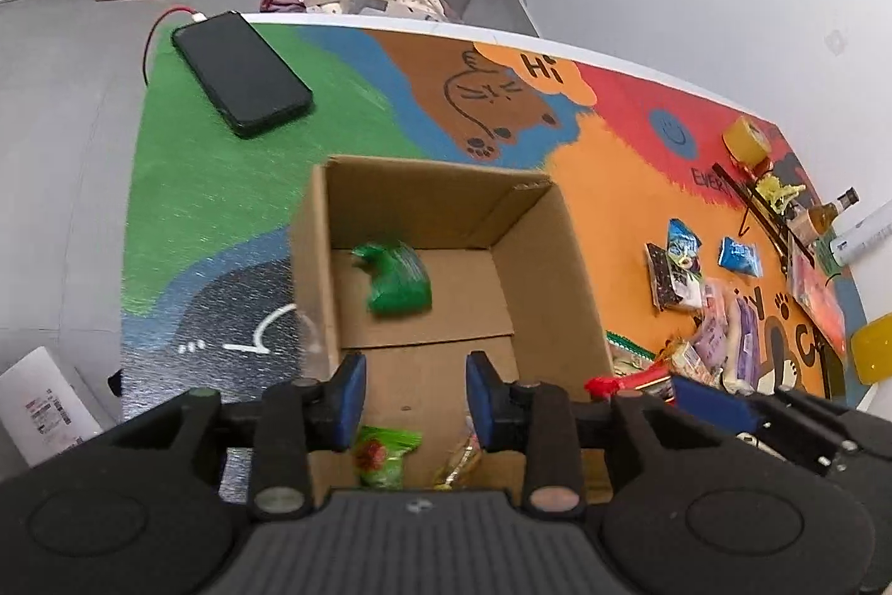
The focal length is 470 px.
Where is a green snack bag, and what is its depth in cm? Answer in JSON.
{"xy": [402, 288], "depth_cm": 29.6}
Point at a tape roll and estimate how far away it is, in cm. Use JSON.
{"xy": [745, 141], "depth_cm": 60.4}
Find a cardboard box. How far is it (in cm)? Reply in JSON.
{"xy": [493, 237], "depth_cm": 35.3}
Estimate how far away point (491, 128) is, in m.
0.45
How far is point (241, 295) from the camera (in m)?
0.30
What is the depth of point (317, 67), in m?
0.42
